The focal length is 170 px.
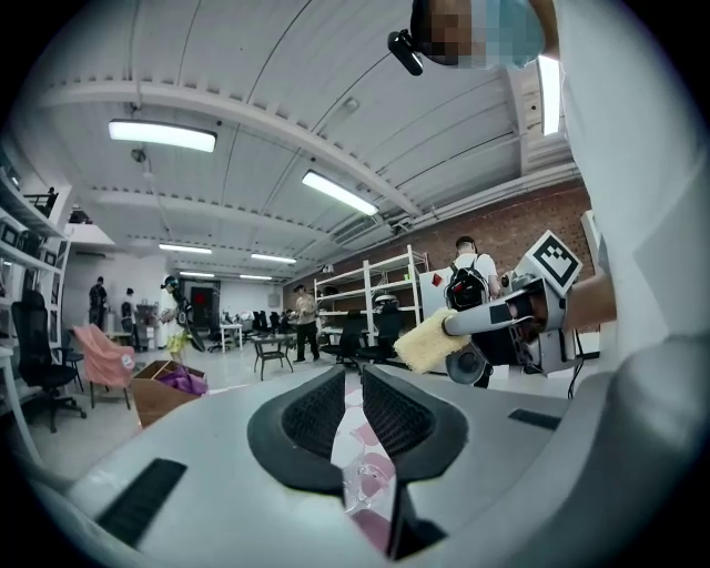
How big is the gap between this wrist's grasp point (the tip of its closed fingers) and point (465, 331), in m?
0.131

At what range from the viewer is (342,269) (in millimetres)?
4848

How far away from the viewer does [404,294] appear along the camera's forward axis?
331.4 cm

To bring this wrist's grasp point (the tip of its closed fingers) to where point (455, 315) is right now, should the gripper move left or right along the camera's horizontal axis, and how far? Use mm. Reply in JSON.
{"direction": "right", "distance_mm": 111}

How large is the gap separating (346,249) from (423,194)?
8.452 feet

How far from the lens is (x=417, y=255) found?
2.796m

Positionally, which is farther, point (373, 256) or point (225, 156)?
point (373, 256)

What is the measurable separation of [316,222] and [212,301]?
4.446 metres

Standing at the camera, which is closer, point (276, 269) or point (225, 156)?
point (225, 156)

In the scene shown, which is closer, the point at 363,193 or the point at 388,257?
the point at 363,193

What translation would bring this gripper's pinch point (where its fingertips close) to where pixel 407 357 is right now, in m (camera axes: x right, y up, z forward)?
(0.053, -0.035, 0.076)

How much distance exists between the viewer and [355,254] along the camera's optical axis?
4487mm

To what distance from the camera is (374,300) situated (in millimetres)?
3352

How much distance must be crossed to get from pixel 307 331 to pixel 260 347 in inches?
42.92

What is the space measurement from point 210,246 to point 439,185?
565.4cm

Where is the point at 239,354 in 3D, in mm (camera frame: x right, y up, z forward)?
(-3085, -1862, 3687)

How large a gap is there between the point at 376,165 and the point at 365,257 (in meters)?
2.393

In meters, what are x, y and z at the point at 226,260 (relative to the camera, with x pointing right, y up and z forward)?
(-4.114, 0.752, 4.522)

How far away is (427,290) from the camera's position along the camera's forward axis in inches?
93.96

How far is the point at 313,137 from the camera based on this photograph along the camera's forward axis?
4.737 feet

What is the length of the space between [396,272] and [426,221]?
121.8 centimetres

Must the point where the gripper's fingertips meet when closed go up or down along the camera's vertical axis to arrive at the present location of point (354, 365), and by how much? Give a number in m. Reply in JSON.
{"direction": "down", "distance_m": 1.420}

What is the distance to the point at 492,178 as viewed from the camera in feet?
6.700

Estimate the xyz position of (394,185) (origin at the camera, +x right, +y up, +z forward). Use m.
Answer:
(0.611, 1.587, 2.451)

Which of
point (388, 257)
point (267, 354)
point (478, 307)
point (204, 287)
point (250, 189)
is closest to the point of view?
point (478, 307)

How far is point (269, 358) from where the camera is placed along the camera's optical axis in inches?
95.93

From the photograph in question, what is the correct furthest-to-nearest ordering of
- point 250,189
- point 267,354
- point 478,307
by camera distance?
1. point 267,354
2. point 250,189
3. point 478,307
